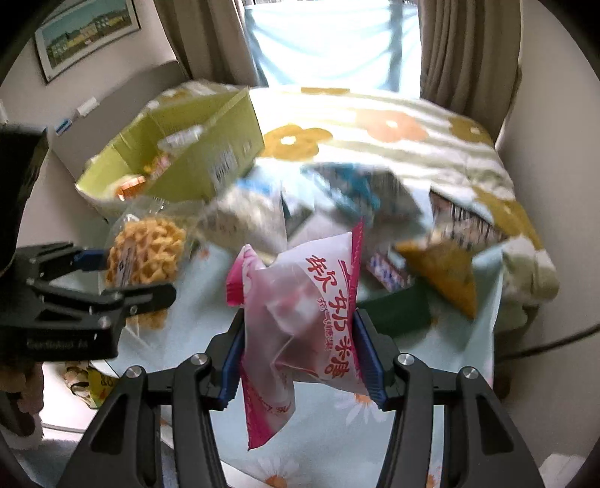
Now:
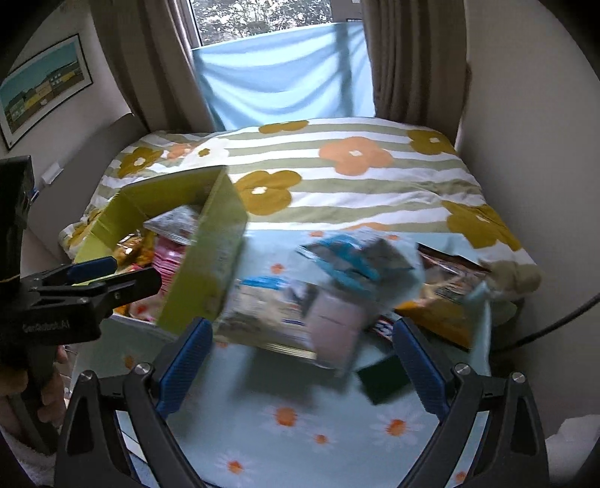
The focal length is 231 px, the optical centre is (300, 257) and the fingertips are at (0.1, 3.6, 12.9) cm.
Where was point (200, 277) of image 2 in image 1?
[194, 172]
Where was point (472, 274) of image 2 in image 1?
[487, 228]
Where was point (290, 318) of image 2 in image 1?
[271, 222]
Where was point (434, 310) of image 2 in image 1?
[437, 256]
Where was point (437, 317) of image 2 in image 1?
[438, 266]
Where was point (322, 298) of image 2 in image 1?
[315, 219]
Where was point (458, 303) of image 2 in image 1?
[467, 252]
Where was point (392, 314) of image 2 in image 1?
[389, 252]
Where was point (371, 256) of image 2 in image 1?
[376, 185]
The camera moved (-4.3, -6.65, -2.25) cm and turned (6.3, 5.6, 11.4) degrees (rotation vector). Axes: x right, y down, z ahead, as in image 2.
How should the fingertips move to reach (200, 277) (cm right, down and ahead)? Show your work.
In image 1: (194, 172)
Lens distortion: too large to triangulate
Estimated depth ≈ 26.3 cm
Right of the camera ≈ -12.3 cm
Down from the camera ≈ 2.4 cm
From the fingertips = (right, down, depth) − fingertips = (-12.3, 2.4, 26.3) − (0.1, 3.6, 12.9) = (-12.4, -1.2, 13.4) cm
Would closing now pinch that exact spot? no
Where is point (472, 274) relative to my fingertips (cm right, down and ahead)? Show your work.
In image 1: (487, 228)
Lens distortion: too large to triangulate
Estimated depth ≈ 22.6 cm
Right of the camera ≈ 21.2 cm
Down from the camera ≈ 2.2 cm
From the fingertips = (right, down, depth) − fingertips = (21.2, 2.2, 22.6) − (0.1, 3.6, 12.9) = (21.1, -1.4, 9.7) cm
Would closing now pinch that exact spot? no
